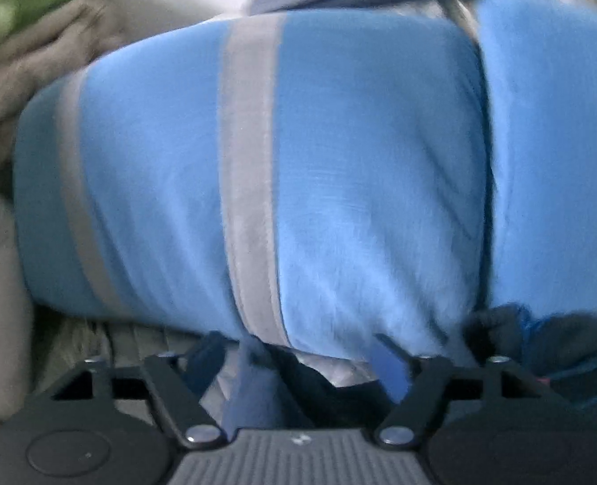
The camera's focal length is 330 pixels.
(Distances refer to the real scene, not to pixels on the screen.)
(1) How far do you reckon point (423, 182) is from point (199, 424)? Tell me briefly.
Solution: Straight line: 207 millimeters.
(2) So which is further, point (199, 424) or point (523, 323)? Tell me briefly.
Solution: Point (523, 323).
(3) How far off is point (551, 75) from point (185, 144)? Tell me briefly.
Solution: roughly 287 millimeters
(4) closest to cam between point (185, 144) and point (551, 75)? Tell me briefly.
Solution: Point (551, 75), by the look of it.
(5) Along the viewing direction, how far away is point (414, 216)? Tell me briefly.
Solution: Point (414, 216) sits about 223 millimeters away.
